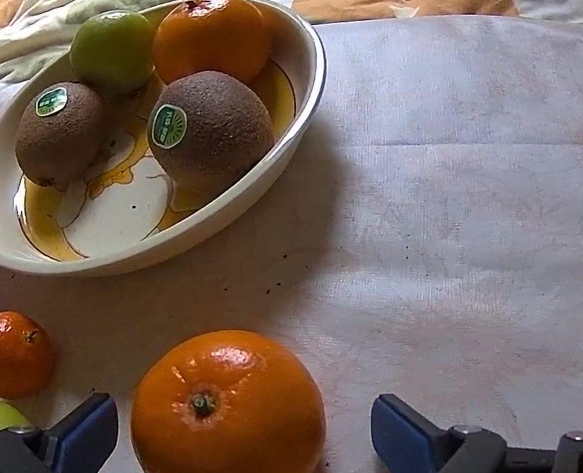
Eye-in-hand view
If I'm looking through this camera, how far away is the large orange at pixel (228, 424)?
[A] 13.0 centimetres
[B] 6.8 centimetres
[C] 47.4 centimetres
[D] 24.8 centimetres
Answer: [A] 13.0 centimetres
Does the spot at pixel (91, 426) appear deeper in the image than the spot at pixel (177, 332)?
[A] Yes
[B] No
Answer: [B] No
From the camera, how far is the spot at pixel (443, 88)?
[A] 11.9 centimetres
[B] 17.3 centimetres
[C] 25.1 centimetres
Answer: [C] 25.1 centimetres
how far between the large orange at pixel (228, 424) and the spot at pixel (522, 292)
[A] 6.8 centimetres
[B] 20.6 centimetres
[C] 11.8 centimetres
Answer: [C] 11.8 centimetres
Farther one, the spot at pixel (522, 292) or the spot at pixel (160, 274)?
[A] the spot at pixel (160, 274)
[B] the spot at pixel (522, 292)
Answer: [A] the spot at pixel (160, 274)
Camera-to-spot at pixel (358, 391) range?
[A] 5.2 centimetres
[B] 31.4 centimetres
[C] 9.5 centimetres
[D] 17.2 centimetres
Answer: [D] 17.2 centimetres
How far into the scene is the spot at pixel (203, 444), counting from the camera?
[A] 1.6 centimetres
[B] 12.9 centimetres
[C] 3.2 centimetres
[D] 6.5 centimetres
Answer: [B] 12.9 centimetres
